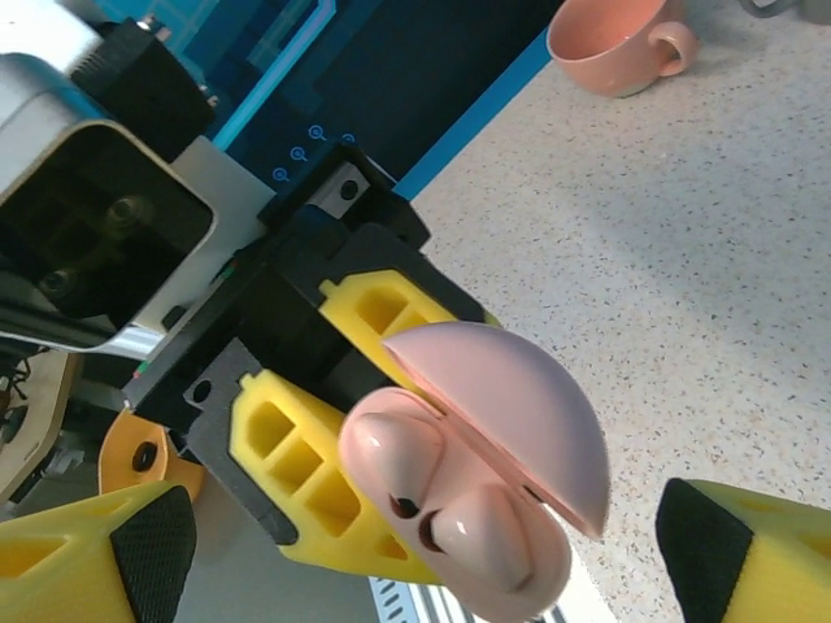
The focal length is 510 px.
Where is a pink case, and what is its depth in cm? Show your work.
Pixel: (457, 467)
Endpoints: (388, 351), (568, 545)
Span in pixels = sqrt((568 - 388)^2 + (545 - 351)^2) = 265 px
Real span: about 4.4 cm
Depth = focal length * real span / span in pixels = 510 * 4.4 / 265 = 8.5 cm
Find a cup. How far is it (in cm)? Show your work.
Pixel: (610, 59)
Endpoints: (548, 48), (697, 48)
Span in pixels = 697 - 548 = 149 px
Real span: about 13.7 cm
Depth = focal length * real span / span in pixels = 510 * 13.7 / 149 = 46.9 cm
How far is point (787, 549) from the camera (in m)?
0.06
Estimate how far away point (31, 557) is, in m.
0.07
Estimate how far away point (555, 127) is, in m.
0.55
